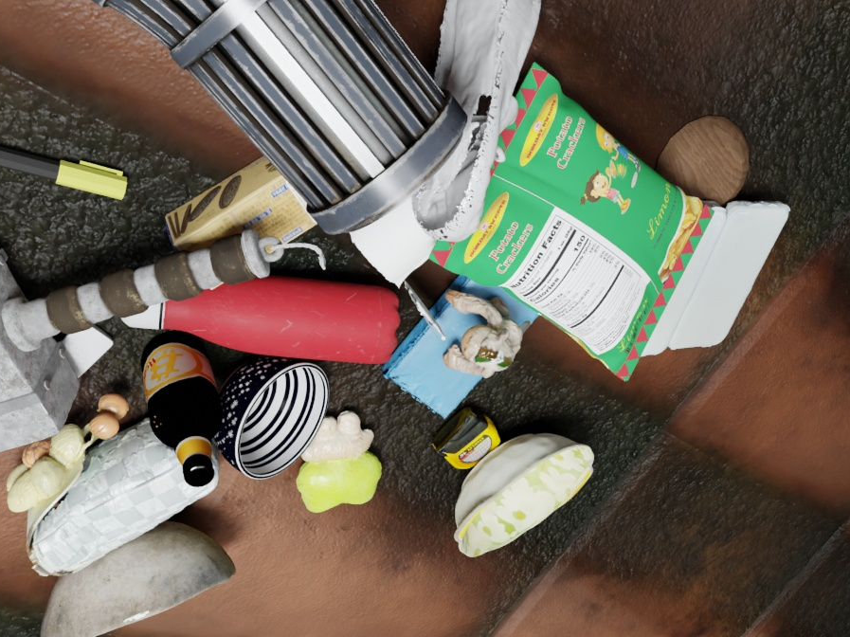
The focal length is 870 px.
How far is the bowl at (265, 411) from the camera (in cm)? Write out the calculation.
Opposite edges: (271, 357), (271, 477)
Physical size across the line of sight ≈ 11.4 cm
Apparent size = 477 - 357 = 120 px
Depth = focal length · physical size / apparent size = 870 · 11.4 / 120 = 82.7 cm
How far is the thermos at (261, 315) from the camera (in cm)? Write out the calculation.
Opposite edges: (122, 320), (396, 346)
Physical size across the line of sight ≈ 24.6 cm
Apparent size = √((396 - 122)² + (346 - 320)²) = 275 px
Depth = focal length · physical size / apparent size = 870 · 24.6 / 275 = 77.8 cm
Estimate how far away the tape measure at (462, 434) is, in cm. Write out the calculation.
Opposite edges: (444, 458), (489, 417)
Physical size across the line of sight ≈ 6.9 cm
Apparent size = √((489 - 444)² + (458 - 417)²) = 61 px
Depth = focal length · physical size / apparent size = 870 · 6.9 / 61 = 98.4 cm
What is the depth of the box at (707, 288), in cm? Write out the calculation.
Opposite edges: (787, 206), (642, 355)
Physical size across the line of sight ≈ 23.4 cm
Apparent size = √((787 - 642)² + (355 - 206)²) = 208 px
Depth = focal length · physical size / apparent size = 870 · 23.4 / 208 = 97.9 cm
